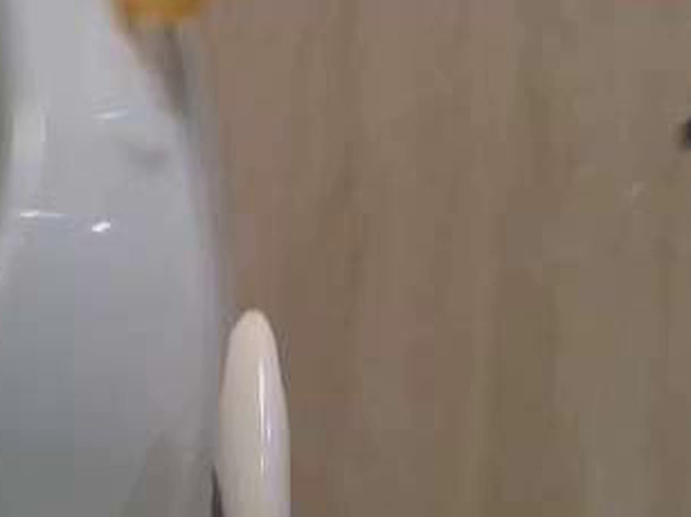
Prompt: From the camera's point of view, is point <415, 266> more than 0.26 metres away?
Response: yes

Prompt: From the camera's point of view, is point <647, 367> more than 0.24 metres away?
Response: yes

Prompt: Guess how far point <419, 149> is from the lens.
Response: 0.571 metres

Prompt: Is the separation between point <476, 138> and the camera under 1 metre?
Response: yes

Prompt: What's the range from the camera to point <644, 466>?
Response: 0.456 metres

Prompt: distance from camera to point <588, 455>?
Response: 0.471 metres

